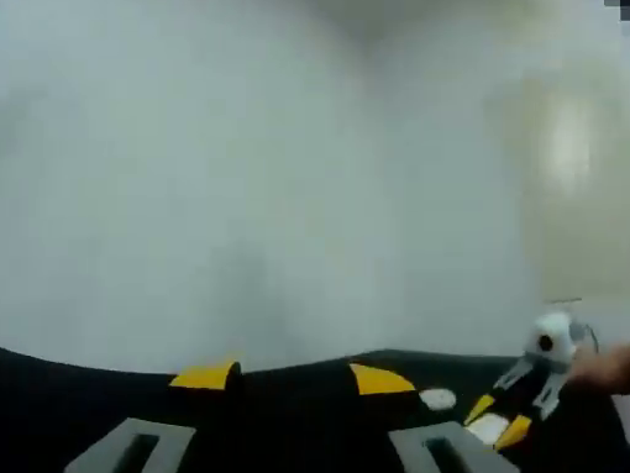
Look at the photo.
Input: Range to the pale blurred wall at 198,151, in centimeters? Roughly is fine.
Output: The pale blurred wall at 198,151 sits about 52 centimeters away.
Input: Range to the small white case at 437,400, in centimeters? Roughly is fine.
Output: The small white case at 437,400 sits about 30 centimeters away.
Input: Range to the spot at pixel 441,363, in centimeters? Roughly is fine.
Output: The spot at pixel 441,363 sits about 58 centimeters away.
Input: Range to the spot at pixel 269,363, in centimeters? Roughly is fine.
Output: The spot at pixel 269,363 sits about 55 centimeters away.
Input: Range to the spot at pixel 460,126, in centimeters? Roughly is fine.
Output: The spot at pixel 460,126 sits about 76 centimeters away.
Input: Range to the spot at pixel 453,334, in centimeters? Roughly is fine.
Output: The spot at pixel 453,334 sits about 69 centimeters away.
